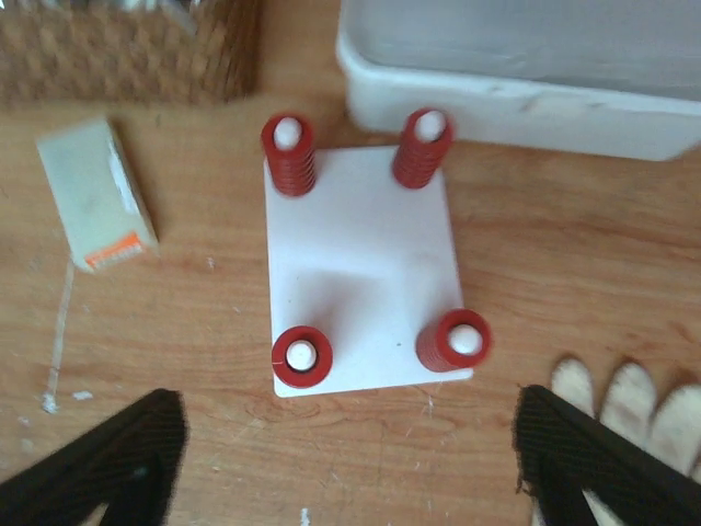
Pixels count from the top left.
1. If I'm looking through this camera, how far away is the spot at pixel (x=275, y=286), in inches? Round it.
11
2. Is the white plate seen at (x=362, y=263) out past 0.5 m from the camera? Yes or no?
no
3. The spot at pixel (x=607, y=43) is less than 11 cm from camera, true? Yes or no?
no
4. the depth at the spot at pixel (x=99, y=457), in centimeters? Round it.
6
